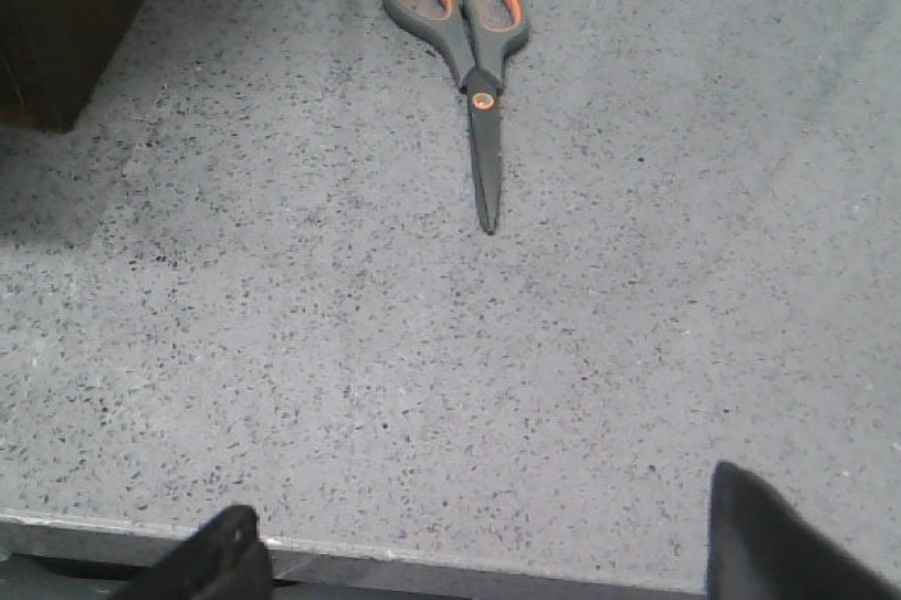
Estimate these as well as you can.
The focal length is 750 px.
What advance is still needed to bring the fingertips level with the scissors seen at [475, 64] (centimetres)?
32.3 cm
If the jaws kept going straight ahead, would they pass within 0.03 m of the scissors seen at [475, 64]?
no
